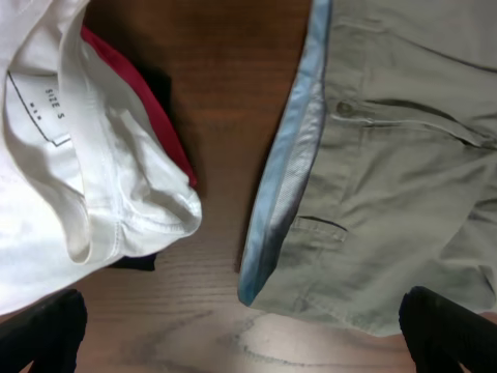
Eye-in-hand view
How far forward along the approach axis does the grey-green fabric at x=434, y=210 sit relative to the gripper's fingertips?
9.1 inches
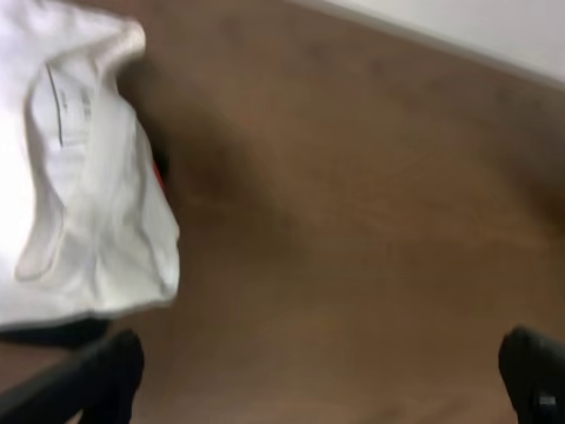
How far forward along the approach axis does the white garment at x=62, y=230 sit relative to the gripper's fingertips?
4.8 inches
